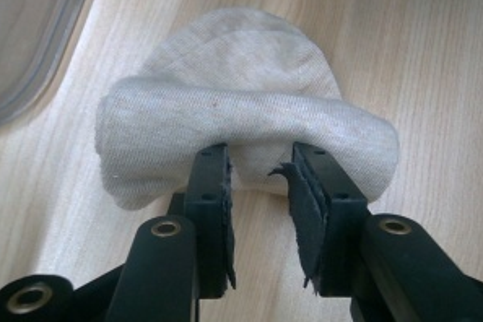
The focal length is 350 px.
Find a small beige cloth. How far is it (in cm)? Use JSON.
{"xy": [184, 104], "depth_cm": 9.6}
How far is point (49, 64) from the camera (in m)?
0.153
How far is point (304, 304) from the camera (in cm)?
13.6
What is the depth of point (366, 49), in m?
0.160
